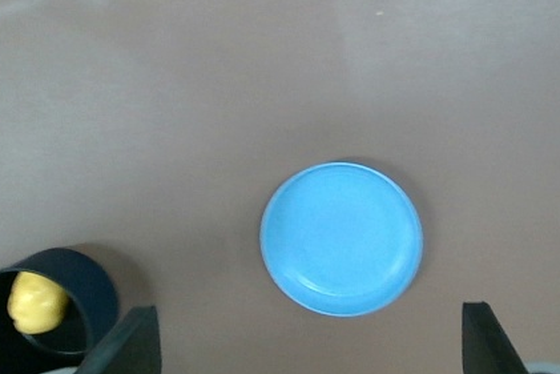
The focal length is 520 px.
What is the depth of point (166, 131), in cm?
66.7
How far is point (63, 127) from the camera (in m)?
0.676
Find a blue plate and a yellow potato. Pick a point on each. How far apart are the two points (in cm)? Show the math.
Blue plate: pixel (339, 238), depth ≈ 65.6 cm
Yellow potato: pixel (39, 301), depth ≈ 64.0 cm
Gap in the image plane ≈ 38.5 cm
Depth gap = 65.6 − 64.0 = 1.6 cm
Straight-line distance = √(gap in the image plane² + depth gap²) = √(38.5² + 1.6²) = 38.5 cm
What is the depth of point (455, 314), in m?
0.669
